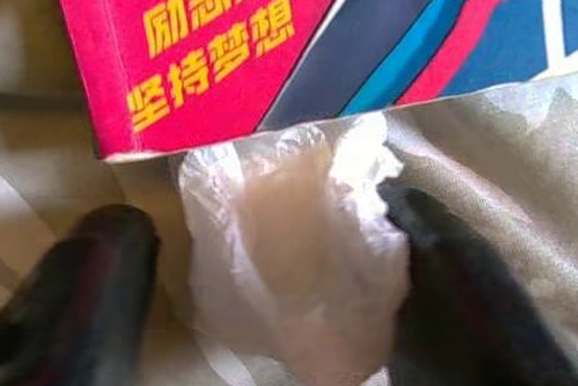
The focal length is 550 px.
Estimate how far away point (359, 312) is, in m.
0.081
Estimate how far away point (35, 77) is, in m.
0.085
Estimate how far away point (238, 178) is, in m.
0.084
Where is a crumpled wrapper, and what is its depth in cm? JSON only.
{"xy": [286, 266], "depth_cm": 8.3}
